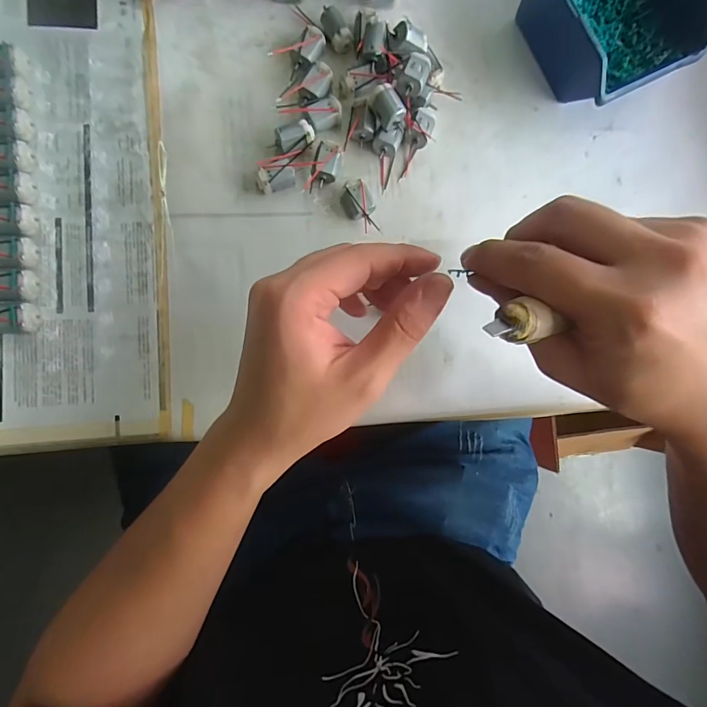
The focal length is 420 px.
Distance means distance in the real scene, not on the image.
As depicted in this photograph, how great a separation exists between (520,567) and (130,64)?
1285 millimetres

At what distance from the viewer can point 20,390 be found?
0.283 metres

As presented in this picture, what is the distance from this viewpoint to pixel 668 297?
0.151 m

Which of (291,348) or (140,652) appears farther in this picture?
(140,652)

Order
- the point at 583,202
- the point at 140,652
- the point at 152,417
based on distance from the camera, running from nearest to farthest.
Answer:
the point at 583,202
the point at 140,652
the point at 152,417

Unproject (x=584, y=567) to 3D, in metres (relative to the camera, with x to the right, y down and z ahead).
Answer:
(0.648, 0.600, 1.168)

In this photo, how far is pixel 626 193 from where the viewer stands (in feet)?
1.147

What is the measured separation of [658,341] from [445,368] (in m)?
0.172

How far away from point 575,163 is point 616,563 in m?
1.202

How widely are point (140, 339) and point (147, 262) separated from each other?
56 mm

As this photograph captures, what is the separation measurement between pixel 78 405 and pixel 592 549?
51.69 inches

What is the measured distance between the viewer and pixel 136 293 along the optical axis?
0.978ft

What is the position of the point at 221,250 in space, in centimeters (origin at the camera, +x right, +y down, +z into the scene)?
(-9.8, -7.7, 30.9)

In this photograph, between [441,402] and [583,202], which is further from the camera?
[441,402]

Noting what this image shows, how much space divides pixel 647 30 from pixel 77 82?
1.450 feet

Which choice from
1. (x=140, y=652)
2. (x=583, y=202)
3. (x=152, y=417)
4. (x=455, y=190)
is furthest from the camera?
(x=455, y=190)

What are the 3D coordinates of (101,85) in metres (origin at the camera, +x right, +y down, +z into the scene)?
(-0.184, -0.196, 0.306)

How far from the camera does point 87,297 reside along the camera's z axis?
294mm

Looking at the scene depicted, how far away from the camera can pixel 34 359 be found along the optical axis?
285mm

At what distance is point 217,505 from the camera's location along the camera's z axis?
21.0 centimetres

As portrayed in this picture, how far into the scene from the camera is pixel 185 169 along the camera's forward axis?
30.8cm

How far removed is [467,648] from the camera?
246 mm
